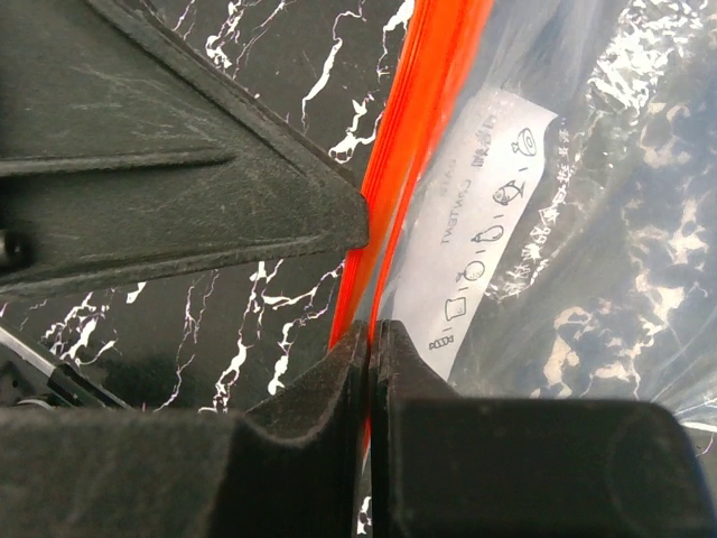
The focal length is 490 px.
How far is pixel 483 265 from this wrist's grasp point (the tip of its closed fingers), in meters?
0.168

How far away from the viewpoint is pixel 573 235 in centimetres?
28.2

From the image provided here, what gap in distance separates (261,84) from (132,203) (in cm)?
28.4

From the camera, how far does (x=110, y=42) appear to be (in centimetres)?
9.8

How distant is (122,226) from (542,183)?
9.80 inches

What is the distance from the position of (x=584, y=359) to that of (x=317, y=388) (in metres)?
0.234

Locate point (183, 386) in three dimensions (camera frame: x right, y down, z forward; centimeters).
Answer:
(-12.9, 8.7, 36.9)

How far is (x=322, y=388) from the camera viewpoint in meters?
0.091

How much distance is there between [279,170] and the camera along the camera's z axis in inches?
4.33

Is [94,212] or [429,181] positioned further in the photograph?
[429,181]

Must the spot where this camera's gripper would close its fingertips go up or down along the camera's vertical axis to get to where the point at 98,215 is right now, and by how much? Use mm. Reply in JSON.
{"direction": "up", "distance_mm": 30}

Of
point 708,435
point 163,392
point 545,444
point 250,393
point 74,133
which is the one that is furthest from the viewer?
point 163,392

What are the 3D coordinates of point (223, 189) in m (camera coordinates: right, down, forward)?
(-0.029, -0.017, 0.109)

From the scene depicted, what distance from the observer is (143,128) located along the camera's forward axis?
103 mm

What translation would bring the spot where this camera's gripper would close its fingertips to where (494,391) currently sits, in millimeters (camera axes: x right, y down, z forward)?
(79, 57, 142)

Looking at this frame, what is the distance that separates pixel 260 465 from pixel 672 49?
33.0cm

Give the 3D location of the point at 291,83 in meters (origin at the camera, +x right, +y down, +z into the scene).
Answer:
(-0.047, -0.133, 0.353)

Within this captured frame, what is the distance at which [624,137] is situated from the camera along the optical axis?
27.5 cm

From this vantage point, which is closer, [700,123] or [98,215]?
[98,215]

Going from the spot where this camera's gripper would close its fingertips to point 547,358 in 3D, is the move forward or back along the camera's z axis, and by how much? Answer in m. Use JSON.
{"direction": "forward", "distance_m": 0.133}

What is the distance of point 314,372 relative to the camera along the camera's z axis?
0.101m

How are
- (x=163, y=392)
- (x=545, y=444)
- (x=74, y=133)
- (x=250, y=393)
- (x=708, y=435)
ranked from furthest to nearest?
(x=163, y=392) → (x=250, y=393) → (x=708, y=435) → (x=74, y=133) → (x=545, y=444)

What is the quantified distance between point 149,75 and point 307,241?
0.046 m

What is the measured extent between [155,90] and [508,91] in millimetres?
251

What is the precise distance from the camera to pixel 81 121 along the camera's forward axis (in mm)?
100

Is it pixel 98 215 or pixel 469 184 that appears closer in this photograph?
pixel 98 215

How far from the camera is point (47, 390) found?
408 millimetres
